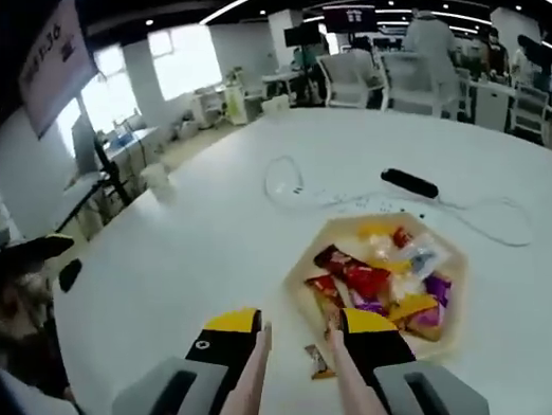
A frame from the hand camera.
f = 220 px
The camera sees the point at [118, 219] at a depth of 21 inches.
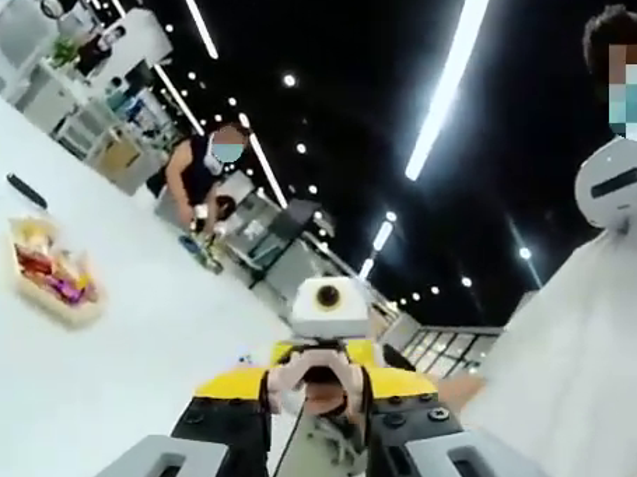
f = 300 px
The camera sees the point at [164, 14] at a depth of 145 inches.
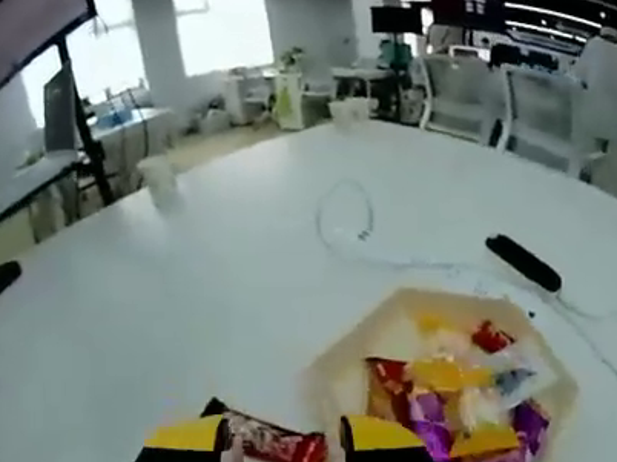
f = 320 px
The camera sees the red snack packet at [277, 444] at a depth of 7 inches.
